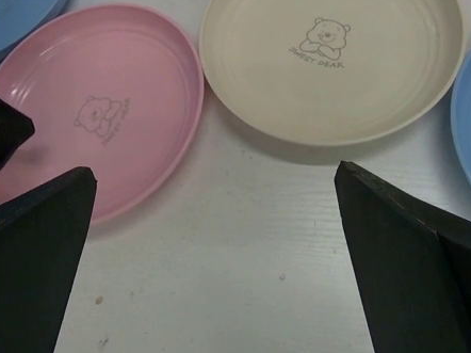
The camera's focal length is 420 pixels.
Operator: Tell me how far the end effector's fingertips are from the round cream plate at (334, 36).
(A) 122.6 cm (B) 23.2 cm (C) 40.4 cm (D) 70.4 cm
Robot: B
